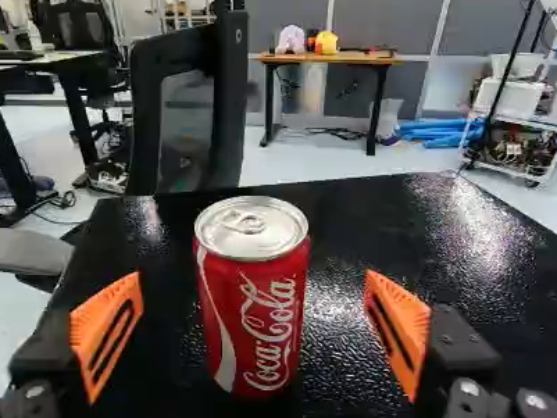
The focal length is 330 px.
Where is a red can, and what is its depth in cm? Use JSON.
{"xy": [250, 242], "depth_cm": 14.9}
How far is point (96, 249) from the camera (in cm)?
34.3
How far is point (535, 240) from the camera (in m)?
0.32
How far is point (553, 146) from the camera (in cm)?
203.9
